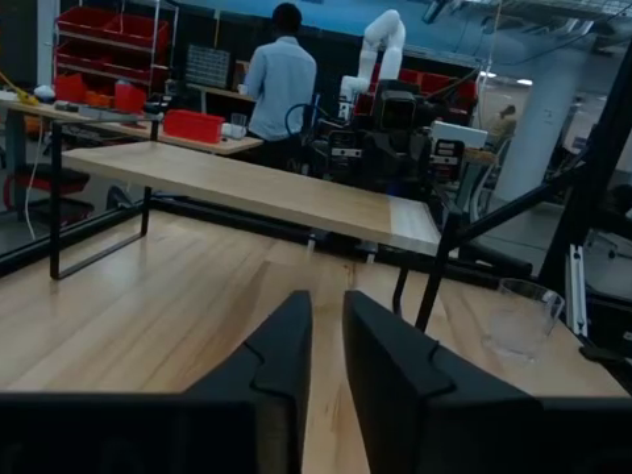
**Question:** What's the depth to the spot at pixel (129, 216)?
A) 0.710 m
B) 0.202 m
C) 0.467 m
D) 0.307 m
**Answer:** A)

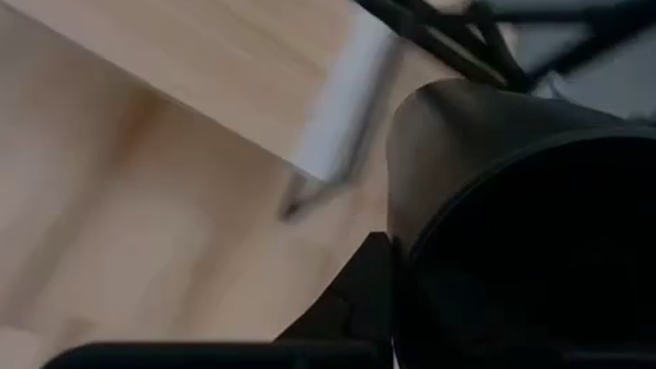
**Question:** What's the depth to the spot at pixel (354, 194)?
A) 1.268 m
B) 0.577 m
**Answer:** B)

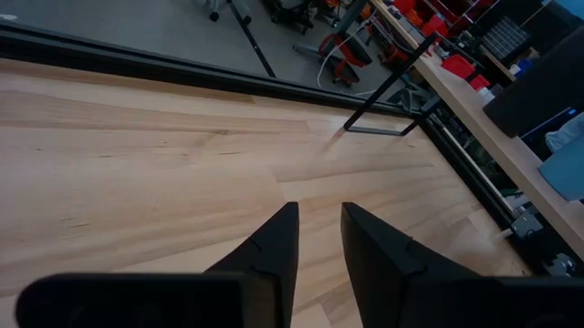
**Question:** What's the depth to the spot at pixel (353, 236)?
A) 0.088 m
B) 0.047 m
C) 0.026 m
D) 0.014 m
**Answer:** A)

